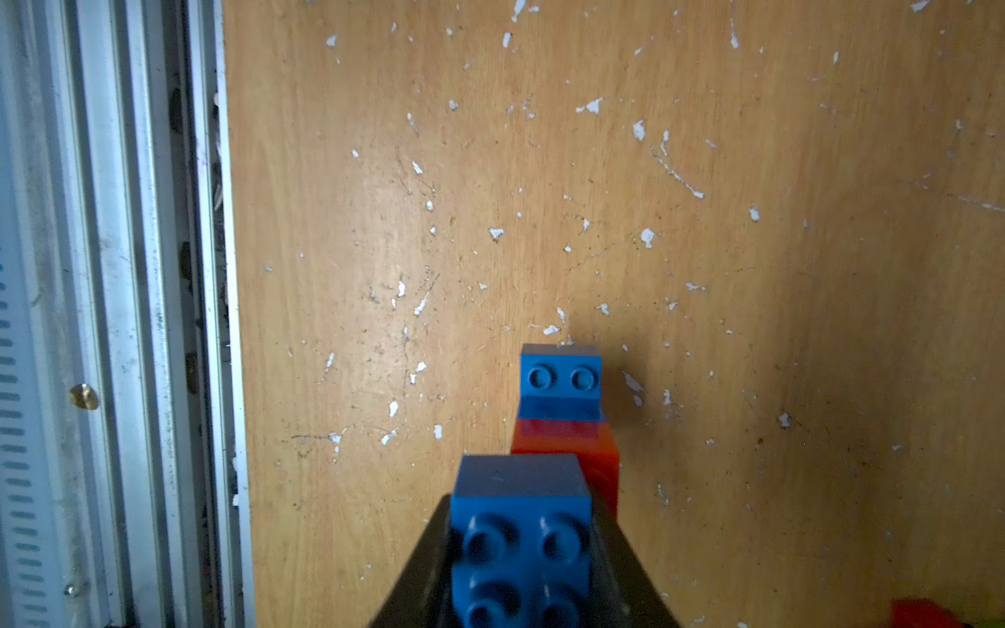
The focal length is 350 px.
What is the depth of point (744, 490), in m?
0.194
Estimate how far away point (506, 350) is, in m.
0.196
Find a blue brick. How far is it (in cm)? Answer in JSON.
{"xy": [521, 502], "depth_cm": 7.6}
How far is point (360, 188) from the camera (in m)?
0.193
